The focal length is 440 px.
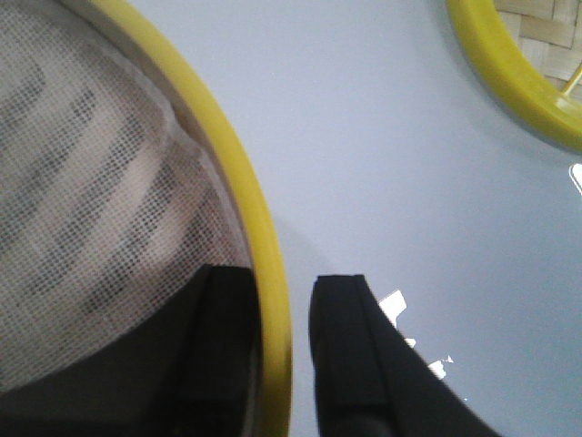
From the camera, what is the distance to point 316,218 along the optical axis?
0.753ft

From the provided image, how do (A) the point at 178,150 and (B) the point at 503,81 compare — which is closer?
(A) the point at 178,150

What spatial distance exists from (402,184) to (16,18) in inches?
7.25

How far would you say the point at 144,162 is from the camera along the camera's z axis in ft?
0.446

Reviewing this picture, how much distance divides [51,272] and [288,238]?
4.43 inches

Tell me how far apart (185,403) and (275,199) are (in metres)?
0.161

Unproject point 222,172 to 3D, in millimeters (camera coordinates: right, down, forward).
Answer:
(-17, -6, 107)

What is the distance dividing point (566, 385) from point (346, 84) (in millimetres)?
199

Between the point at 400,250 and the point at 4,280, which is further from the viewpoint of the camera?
the point at 400,250

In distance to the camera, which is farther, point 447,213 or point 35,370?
point 447,213

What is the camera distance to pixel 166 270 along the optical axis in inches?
5.41

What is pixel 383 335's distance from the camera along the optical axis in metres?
0.091

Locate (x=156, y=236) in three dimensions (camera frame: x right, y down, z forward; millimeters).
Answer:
(-41, 12, 137)

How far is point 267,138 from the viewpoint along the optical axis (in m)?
0.232

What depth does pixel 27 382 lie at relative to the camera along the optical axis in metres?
0.133

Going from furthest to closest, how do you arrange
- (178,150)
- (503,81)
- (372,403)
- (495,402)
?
(503,81)
(495,402)
(178,150)
(372,403)

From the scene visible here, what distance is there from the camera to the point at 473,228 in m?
0.245

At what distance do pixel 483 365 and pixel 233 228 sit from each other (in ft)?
0.567

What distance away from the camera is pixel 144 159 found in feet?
0.445

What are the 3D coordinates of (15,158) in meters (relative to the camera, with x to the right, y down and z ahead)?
(-0.085, -0.012, 0.139)

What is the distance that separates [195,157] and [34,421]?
84 mm

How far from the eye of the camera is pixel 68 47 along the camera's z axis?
0.429ft

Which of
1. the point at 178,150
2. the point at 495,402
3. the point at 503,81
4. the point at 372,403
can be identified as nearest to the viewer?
the point at 372,403
